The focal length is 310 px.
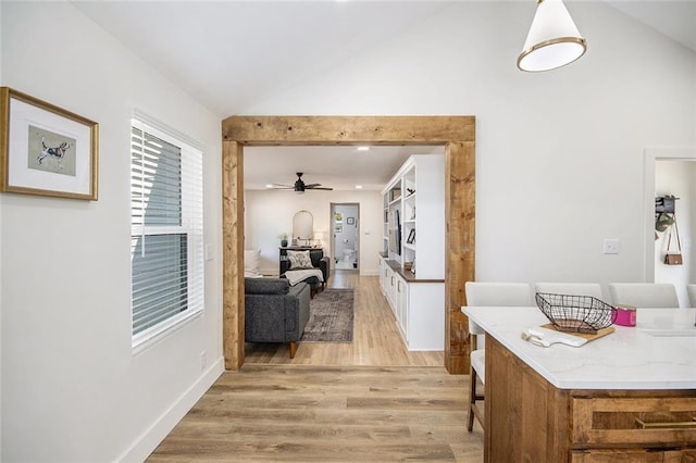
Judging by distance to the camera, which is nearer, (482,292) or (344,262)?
(482,292)

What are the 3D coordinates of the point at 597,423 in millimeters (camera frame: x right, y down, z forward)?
(838, 644, 1031)

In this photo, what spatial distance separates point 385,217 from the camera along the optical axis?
7500 millimetres

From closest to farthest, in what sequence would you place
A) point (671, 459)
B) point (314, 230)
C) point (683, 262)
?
point (671, 459) → point (683, 262) → point (314, 230)

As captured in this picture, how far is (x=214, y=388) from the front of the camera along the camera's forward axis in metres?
2.65

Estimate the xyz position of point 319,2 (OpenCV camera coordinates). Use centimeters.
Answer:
(-19, -149, 200)

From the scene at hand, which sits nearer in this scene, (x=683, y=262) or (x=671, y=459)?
(x=671, y=459)

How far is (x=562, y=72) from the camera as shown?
2895 millimetres

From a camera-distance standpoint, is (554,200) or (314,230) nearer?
(554,200)

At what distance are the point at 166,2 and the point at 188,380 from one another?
2.47 meters

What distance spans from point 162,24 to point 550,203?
332cm

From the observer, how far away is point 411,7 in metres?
2.58

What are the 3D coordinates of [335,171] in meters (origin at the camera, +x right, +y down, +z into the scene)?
(-0.25, -1.22, 6.21)

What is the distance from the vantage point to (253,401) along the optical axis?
96.7 inches

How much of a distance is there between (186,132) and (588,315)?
2796mm

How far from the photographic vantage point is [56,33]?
4.28 feet

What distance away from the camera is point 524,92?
2900mm

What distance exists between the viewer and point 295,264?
7.24 meters

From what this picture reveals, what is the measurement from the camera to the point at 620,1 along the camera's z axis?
2744 mm

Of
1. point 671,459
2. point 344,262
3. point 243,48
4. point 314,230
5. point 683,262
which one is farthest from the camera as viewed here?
point 344,262

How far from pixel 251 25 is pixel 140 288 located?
179 centimetres

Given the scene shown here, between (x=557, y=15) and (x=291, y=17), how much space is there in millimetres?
1527

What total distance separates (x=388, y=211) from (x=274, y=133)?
4120mm
